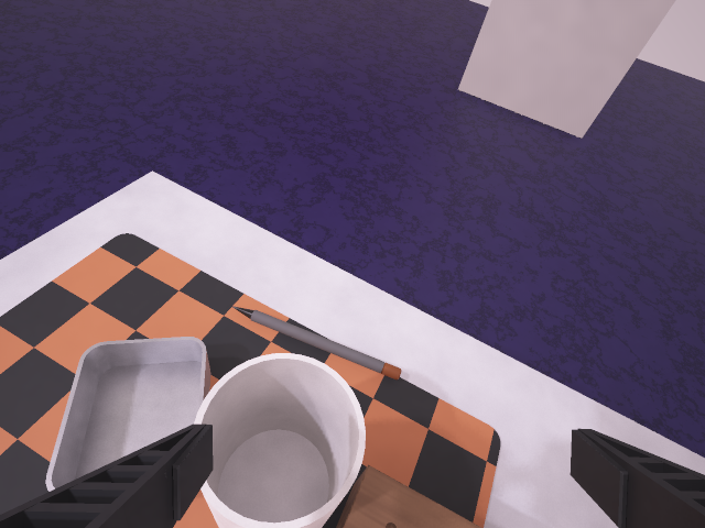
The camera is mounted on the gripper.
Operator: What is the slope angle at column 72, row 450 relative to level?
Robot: about 90 deg
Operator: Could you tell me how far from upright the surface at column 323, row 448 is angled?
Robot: about 1 deg
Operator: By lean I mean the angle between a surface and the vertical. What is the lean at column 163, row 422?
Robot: about 90 deg
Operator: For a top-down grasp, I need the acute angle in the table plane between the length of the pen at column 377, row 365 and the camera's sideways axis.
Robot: about 19 deg
